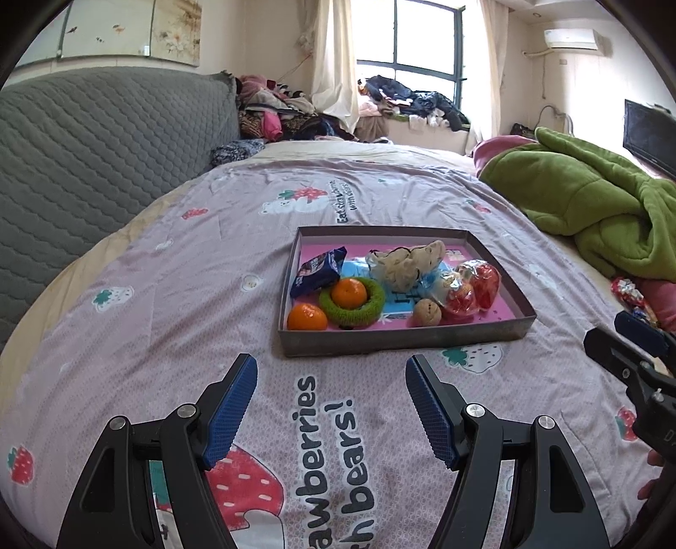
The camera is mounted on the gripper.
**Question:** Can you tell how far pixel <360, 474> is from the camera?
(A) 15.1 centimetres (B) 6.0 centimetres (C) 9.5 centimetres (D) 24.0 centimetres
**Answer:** A

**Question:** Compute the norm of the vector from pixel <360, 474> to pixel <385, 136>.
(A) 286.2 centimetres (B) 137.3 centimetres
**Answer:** A

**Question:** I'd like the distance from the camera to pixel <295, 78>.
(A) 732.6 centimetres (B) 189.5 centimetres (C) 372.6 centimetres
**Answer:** B

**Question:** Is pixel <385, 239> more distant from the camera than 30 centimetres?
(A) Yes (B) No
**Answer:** A

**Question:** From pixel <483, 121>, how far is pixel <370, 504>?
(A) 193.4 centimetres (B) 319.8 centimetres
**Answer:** B

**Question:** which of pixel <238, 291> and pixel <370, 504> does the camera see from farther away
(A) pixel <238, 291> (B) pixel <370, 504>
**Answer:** A

